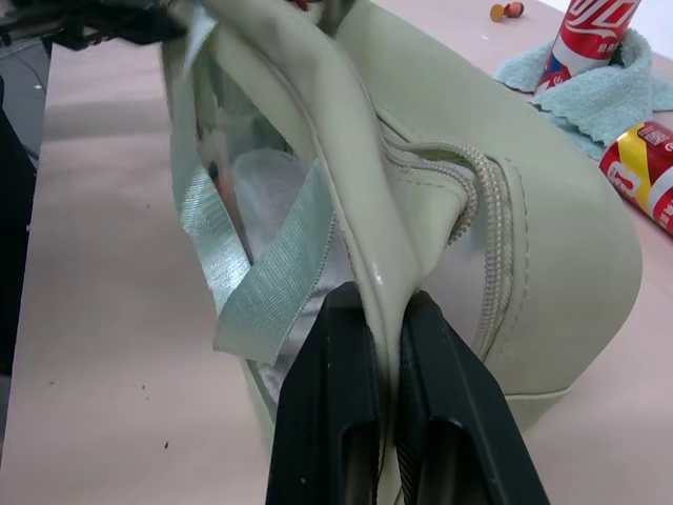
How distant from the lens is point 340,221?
79mm

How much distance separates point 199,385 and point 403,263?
0.560 feet

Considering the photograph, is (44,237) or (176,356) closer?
(176,356)

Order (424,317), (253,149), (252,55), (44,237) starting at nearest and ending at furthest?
(424,317) < (252,55) < (253,149) < (44,237)

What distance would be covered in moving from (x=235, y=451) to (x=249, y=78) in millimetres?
159

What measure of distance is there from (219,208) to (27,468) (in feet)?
0.466

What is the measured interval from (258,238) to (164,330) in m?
0.091

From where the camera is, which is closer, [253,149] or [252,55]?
[252,55]

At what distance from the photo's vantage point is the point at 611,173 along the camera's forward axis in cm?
32.8

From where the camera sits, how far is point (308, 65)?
104mm

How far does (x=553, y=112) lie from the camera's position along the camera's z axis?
0.375 meters

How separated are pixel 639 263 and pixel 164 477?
7.74 inches

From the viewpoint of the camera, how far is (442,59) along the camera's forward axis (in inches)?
5.15

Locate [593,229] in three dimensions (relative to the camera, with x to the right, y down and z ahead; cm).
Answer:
(6.4, -0.6, 10.0)

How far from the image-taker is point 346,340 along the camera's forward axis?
66 millimetres

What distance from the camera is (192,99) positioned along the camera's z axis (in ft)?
0.633

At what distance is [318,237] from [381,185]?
0.078ft

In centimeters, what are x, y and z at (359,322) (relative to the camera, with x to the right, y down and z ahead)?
(0.5, 1.2, 7.0)

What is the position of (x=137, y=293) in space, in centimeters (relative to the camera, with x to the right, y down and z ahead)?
(-11.7, 2.4, 25.1)

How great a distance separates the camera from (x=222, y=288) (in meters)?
0.184

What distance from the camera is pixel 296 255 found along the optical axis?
11.3 centimetres

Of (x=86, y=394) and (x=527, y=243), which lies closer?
(x=527, y=243)

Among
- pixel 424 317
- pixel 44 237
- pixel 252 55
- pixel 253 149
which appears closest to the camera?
pixel 424 317
